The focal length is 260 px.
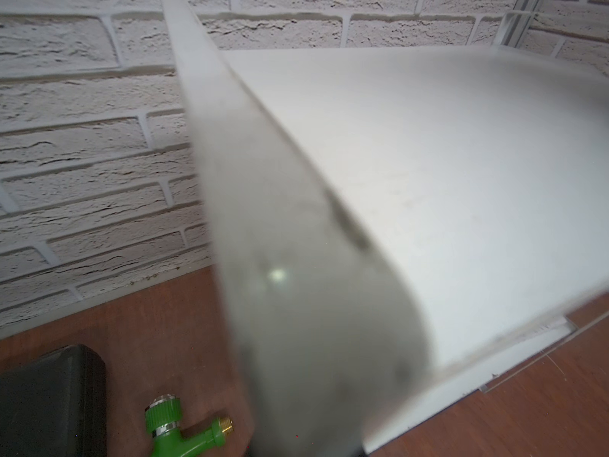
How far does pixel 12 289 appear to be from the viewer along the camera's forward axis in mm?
370

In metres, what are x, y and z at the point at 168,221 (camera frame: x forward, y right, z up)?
(0.432, -0.228, 0.011)

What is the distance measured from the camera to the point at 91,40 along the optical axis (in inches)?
10.74

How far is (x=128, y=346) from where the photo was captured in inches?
14.60

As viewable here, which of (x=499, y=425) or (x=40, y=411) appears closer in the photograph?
(x=40, y=411)

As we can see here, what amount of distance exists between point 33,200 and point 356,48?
1.624ft

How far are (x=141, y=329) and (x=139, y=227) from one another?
0.149 meters

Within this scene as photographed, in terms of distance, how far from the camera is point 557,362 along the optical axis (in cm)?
39.5

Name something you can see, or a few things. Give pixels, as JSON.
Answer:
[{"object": "green tap", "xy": [169, 445]}, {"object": "white top board", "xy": [460, 157]}]

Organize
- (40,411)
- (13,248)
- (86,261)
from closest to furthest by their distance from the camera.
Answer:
(40,411), (13,248), (86,261)

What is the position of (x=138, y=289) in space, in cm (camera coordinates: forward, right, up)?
(45.5, -29.5, -10.1)

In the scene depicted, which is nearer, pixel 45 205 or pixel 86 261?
pixel 45 205

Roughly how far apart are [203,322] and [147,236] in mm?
165

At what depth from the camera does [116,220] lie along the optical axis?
391mm

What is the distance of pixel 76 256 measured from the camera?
0.390 metres

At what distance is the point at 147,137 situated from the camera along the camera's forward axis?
35.0 cm

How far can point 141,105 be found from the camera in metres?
0.326

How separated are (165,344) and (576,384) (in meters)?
0.615
